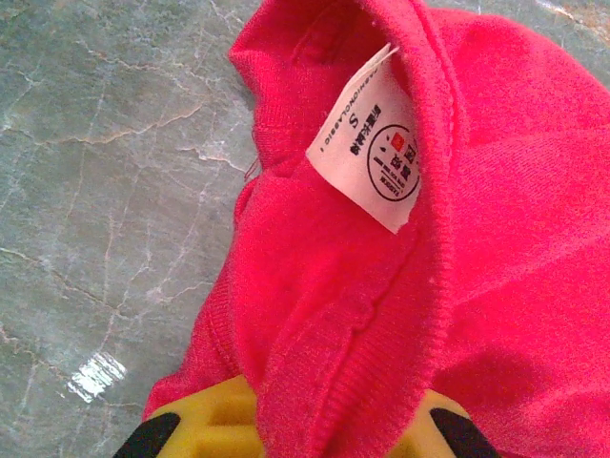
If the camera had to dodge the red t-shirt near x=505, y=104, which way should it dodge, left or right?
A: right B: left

B

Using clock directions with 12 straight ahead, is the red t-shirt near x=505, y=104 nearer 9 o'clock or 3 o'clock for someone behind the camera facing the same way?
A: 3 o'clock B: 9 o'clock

A

